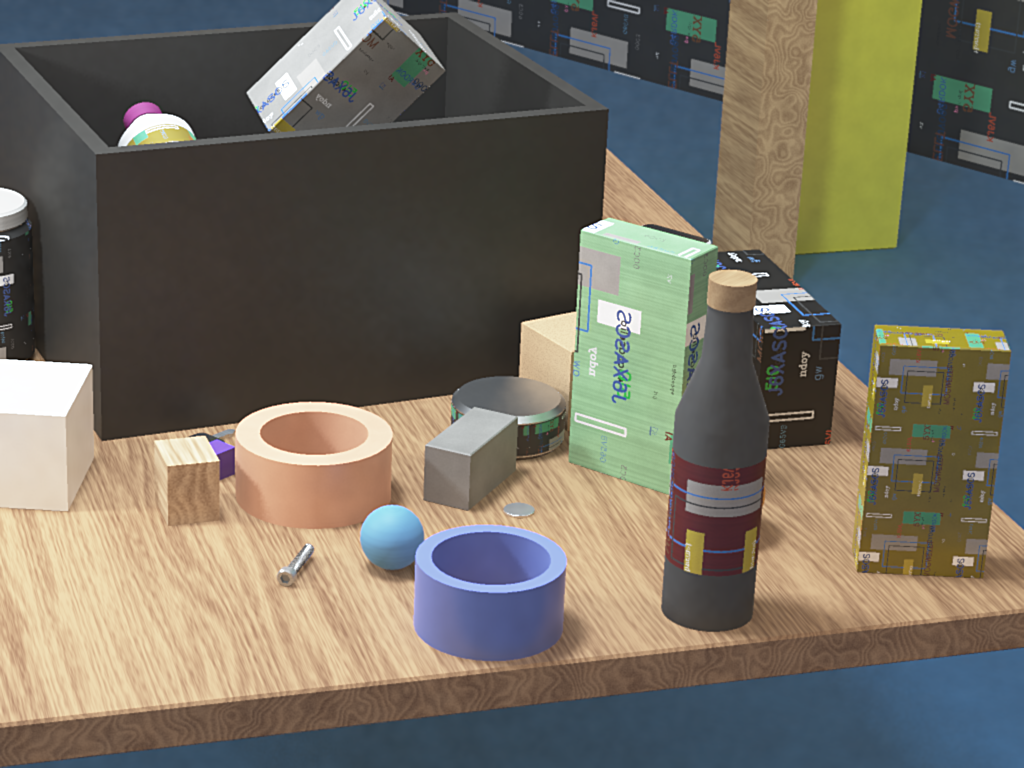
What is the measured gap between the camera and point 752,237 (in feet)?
12.96

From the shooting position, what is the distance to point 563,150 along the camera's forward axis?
77.44 inches

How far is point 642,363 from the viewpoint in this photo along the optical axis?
183.1cm

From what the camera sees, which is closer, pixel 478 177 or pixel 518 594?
pixel 518 594

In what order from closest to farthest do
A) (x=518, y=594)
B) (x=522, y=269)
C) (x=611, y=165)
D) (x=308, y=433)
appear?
1. (x=518, y=594)
2. (x=308, y=433)
3. (x=522, y=269)
4. (x=611, y=165)

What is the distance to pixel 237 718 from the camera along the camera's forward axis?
1564mm

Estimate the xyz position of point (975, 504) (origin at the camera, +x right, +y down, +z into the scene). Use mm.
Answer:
(309, 80, 1728)

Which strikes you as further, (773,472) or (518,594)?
(773,472)

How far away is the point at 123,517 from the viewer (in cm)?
178.2

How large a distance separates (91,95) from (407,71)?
29.6 centimetres

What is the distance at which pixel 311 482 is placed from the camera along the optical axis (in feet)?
5.79

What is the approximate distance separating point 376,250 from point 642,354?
23.3 centimetres

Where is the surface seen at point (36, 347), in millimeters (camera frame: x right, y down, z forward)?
(-378, -29, 2058)

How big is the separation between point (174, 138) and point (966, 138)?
2901 mm

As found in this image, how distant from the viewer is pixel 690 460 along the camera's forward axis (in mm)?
1625

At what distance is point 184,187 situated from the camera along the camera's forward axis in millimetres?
1851

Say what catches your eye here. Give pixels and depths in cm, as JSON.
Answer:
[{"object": "can", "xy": [522, 403], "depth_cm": 190.7}]

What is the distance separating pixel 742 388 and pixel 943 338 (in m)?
0.17
